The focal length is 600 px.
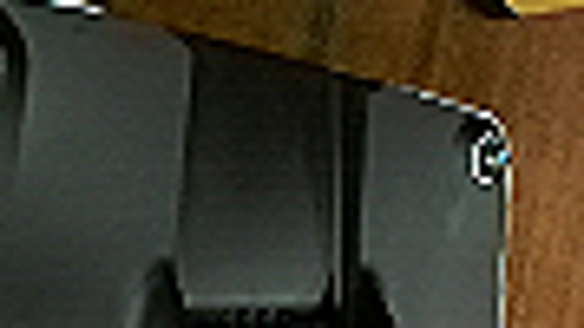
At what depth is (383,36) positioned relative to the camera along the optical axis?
95.1cm

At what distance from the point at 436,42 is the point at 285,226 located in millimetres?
589

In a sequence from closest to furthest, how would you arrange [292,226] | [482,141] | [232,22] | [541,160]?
1. [292,226]
2. [482,141]
3. [232,22]
4. [541,160]

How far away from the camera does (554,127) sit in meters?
1.213

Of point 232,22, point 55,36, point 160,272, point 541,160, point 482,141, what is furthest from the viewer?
point 541,160

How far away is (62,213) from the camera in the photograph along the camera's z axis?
0.435 m

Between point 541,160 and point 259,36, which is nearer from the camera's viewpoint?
point 259,36

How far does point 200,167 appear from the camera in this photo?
49.8cm

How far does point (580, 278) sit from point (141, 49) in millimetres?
1199

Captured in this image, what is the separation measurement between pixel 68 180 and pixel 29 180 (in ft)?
0.086

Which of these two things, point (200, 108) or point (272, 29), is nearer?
point (200, 108)

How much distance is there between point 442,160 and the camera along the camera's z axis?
2.103 ft

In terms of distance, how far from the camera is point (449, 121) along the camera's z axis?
645 mm

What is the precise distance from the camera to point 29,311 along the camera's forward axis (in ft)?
1.417

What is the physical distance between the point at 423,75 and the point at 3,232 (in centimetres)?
75.0

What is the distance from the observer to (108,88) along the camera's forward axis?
1.463 ft

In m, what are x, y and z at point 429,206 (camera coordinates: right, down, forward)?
(0.147, 0.045, 0.632)

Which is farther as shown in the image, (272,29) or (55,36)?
(272,29)

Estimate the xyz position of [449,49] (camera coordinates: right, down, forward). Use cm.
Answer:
(27.4, -20.1, 102.9)

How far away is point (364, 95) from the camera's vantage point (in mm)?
595

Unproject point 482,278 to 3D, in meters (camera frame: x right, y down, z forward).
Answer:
(0.219, 0.132, 0.683)

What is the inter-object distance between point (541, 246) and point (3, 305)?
1.083 meters

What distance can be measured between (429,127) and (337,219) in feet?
0.467
